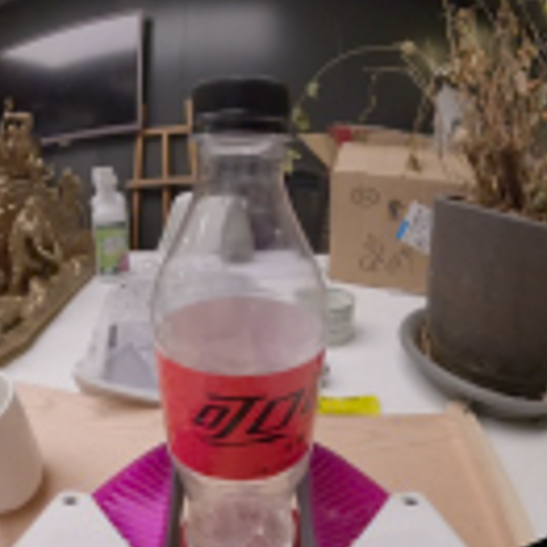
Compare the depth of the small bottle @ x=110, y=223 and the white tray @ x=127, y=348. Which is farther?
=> The small bottle
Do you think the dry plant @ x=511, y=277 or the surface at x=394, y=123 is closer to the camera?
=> The dry plant @ x=511, y=277
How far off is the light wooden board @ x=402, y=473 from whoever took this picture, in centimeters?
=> 24.9 centimeters
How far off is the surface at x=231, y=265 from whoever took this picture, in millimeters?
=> 92 millimeters
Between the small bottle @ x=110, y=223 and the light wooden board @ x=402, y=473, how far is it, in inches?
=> 24.7 inches
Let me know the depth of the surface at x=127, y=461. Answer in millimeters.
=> 249 millimeters
